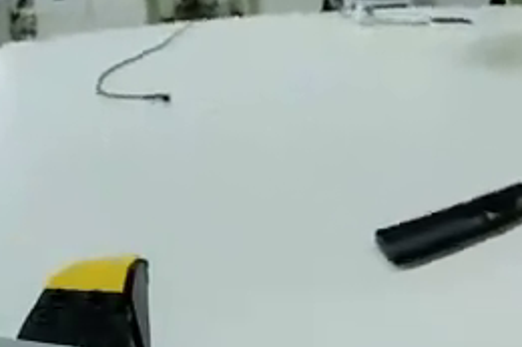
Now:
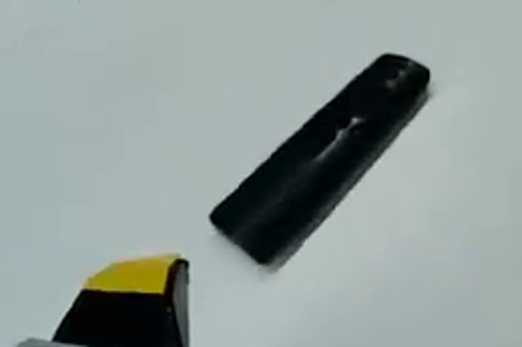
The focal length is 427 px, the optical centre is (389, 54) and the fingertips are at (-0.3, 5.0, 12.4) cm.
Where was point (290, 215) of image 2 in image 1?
[427, 249]
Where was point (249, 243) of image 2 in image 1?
[396, 251]
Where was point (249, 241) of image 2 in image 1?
[396, 250]
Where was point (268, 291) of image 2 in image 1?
[395, 284]
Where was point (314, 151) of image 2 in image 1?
[455, 220]
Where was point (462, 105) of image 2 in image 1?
out of view
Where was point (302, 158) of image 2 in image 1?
[446, 222]
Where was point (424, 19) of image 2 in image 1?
out of view
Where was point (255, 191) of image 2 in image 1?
[411, 228]
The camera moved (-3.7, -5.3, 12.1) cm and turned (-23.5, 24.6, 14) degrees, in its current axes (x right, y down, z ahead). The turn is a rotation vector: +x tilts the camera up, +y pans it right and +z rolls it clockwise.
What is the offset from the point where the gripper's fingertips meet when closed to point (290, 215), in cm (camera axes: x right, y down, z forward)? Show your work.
Match in image 1: (427, 249)
Lens distortion: significant, but it mostly cancels in the depth
Without the rotation = (427, 249) rotated by (23.5, -24.6, -14) degrees = (266, 73)
Parallax in y = 73 − 215 = -142 px
Pixels from centre = 73 − 54 = 19 px
Depth = (focal length × move down − pixels from centre × move ahead) / parallax = (427 × (-5.3) − 19 × 12.1) / (-142) = (-2263.1 − 229.9) / (-142) = -2493 / (-142) = 17.6 cm
Right of the camera ≈ -4.4 cm
Down from the camera ≈ 7.1 cm
Offset = (right, down, depth) − fingertips = (-4.4, 7.1, 17.6) − (-0.3, 5.0, 12.4) = (-4.1, 2.1, 5.2) cm
Between the fingers? no
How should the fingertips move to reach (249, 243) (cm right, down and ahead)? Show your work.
Match in image 1: (396, 251)
Lens distortion: significant, but it mostly cancels in the depth
Without the rotation = (396, 251) rotated by (23.5, -24.6, -14) degrees = (237, 84)
Parallax in y = 84 − 243 = -159 px
Pixels from centre = 84 − 54 = 30 px
Depth = (focal length × move down − pixels from centre × move ahead) / parallax = (427 × (-5.3) − 30 × 12.1) / (-159) = (-2263.1 − 363) / (-159) = -2626.1 / (-159) = 16.5 cm
Right of the camera ≈ -6.1 cm
Down from the camera ≈ 8.2 cm
Offset = (right, down, depth) − fingertips = (-6.1, 8.2, 16.5) − (-0.3, 5.0, 12.4) = (-5.8, 3.2, 4.1) cm
Between the fingers? no
